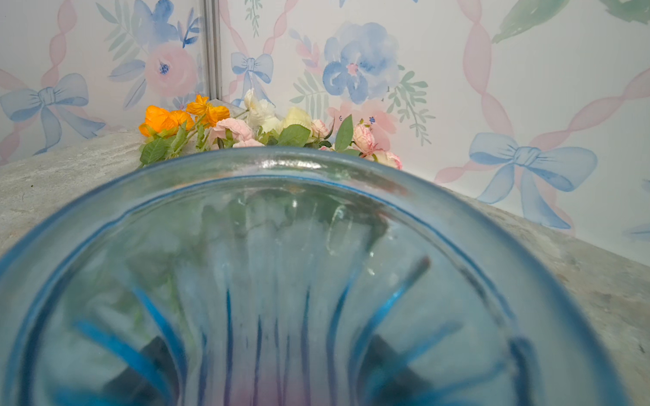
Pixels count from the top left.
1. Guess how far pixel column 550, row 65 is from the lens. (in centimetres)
44.8 centimetres
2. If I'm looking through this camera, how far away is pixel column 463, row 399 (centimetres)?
10.0 centimetres
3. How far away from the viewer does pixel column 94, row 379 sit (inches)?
3.0 inches
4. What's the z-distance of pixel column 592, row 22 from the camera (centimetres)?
41.5 centimetres
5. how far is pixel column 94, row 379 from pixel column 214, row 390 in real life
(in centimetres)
4.3 centimetres
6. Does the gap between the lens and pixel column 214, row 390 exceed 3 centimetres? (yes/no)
Yes
